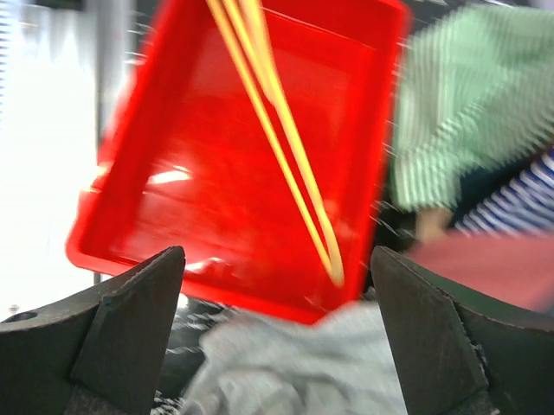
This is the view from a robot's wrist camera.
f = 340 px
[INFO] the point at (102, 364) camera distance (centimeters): 8.2
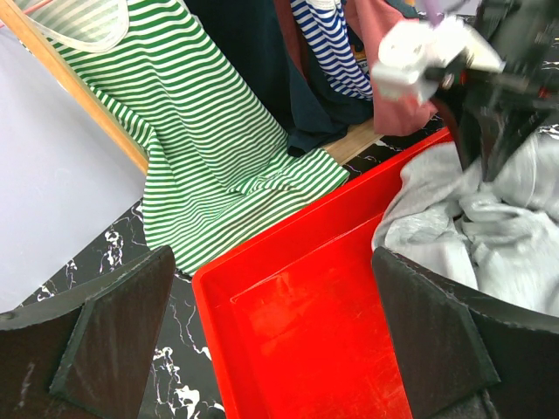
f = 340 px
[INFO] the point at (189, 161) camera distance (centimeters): 54.4
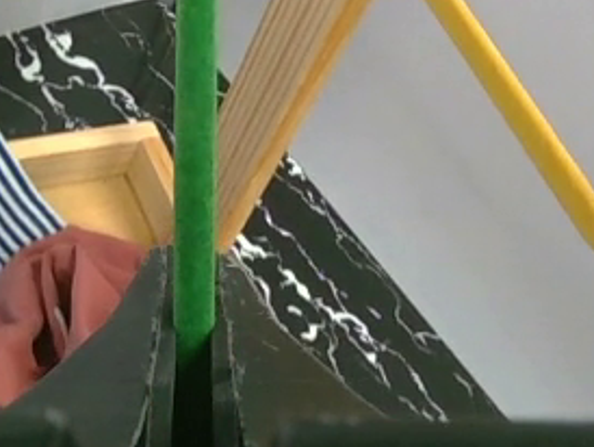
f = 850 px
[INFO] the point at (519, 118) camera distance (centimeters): 28.5
